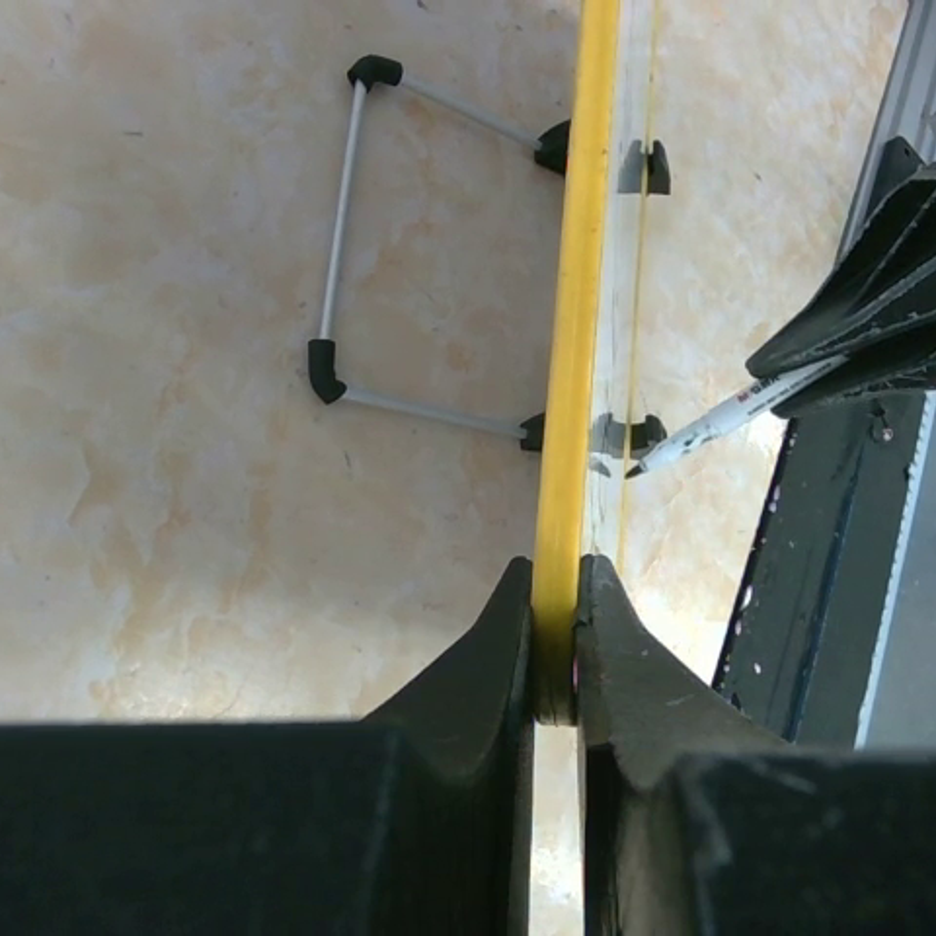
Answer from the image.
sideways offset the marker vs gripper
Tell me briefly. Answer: 6.3 centimetres right to line up with the marker.
